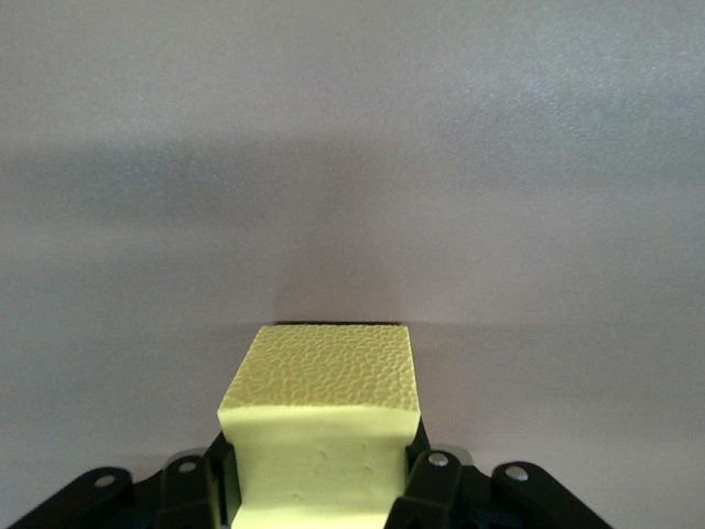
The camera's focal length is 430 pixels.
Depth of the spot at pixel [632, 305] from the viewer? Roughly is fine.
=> 7 inches, roughly.
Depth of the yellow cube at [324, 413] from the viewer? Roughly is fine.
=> 5 inches, roughly.
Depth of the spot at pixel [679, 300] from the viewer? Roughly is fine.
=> 7 inches, roughly.
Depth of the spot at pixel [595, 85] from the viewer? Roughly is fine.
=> 6 inches, roughly.
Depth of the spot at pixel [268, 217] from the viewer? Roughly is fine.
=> 7 inches, roughly.
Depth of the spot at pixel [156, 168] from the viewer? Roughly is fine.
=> 7 inches, roughly.
